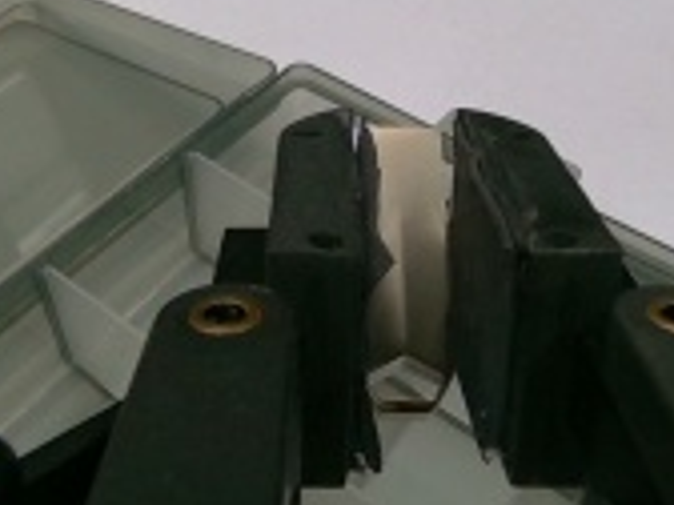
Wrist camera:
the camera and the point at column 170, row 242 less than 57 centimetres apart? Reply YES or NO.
YES
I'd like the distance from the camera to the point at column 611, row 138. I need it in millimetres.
298
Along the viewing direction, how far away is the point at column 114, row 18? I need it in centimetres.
30.1
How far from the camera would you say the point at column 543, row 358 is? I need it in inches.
3.2
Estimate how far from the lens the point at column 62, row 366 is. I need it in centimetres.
22.8
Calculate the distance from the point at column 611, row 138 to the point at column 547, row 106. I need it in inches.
1.0
